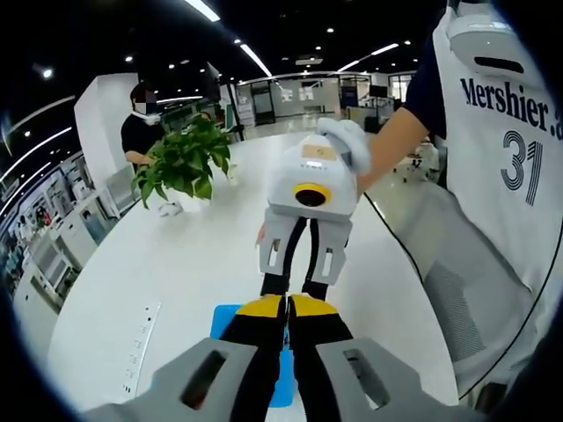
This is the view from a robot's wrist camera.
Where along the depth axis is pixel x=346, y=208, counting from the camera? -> Approx. 14.8cm.
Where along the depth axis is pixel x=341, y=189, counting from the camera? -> Approx. 12.8cm.
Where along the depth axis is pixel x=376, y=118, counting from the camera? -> Approx. 431.2cm.
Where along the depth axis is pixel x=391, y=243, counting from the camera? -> Approx. 39.6cm.
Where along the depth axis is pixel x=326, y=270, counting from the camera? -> Approx. 15.8cm.
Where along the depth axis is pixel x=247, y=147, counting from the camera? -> Approx. 143.2cm.
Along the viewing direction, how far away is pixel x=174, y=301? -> Approx. 33.4cm.
